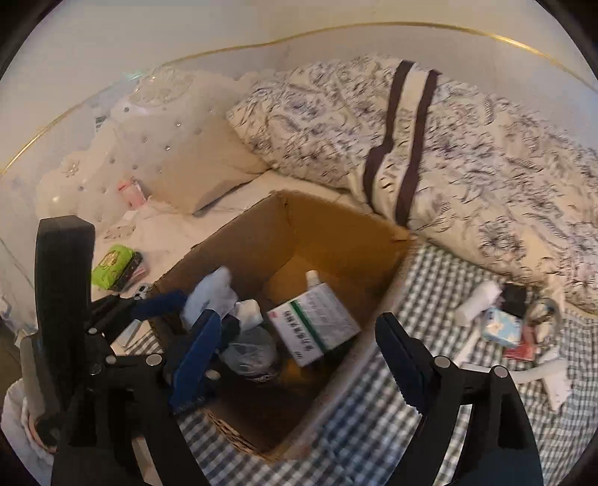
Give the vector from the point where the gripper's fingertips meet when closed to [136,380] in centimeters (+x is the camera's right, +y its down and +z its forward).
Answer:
(-5.6, 0.8, -7.5)

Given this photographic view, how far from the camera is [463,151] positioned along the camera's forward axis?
1.483 ft

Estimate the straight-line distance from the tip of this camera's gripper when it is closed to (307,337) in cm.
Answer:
11.3

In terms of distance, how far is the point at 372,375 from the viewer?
267mm

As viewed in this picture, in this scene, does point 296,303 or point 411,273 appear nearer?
point 296,303

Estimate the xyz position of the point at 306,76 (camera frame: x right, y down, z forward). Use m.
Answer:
(0.025, -0.611, 0.641)

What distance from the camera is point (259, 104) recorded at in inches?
24.94

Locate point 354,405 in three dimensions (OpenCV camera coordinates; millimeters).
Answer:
(71, 198, 241)

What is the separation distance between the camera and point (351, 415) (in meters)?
0.232

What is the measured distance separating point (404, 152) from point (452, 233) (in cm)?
29.7

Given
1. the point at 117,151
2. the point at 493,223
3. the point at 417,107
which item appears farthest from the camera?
the point at 117,151

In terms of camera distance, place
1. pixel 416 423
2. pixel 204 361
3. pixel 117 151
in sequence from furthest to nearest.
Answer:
pixel 117 151, pixel 416 423, pixel 204 361

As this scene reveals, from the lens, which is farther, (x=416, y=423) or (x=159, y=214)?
(x=159, y=214)

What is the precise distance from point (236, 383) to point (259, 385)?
0.035 m

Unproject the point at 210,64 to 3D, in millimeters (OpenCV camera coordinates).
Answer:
(-489, -1029, 885)

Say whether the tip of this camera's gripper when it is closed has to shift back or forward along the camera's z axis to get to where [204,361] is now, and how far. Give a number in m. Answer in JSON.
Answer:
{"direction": "back", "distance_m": 0.046}

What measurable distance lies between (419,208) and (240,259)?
33.6cm

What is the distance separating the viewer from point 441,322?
0.296m

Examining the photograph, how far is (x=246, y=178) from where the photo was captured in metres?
0.736

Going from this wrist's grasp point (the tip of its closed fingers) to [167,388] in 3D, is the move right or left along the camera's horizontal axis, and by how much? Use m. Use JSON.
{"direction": "left", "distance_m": 0.044}

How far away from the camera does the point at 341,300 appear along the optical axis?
35.8 cm

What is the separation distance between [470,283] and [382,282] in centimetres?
18.6

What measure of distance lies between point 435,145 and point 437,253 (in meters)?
0.320

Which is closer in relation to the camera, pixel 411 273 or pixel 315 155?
pixel 411 273

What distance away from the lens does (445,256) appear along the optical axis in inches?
14.95

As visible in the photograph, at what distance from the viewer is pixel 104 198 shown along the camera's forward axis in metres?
0.700

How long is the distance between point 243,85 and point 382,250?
1287 millimetres
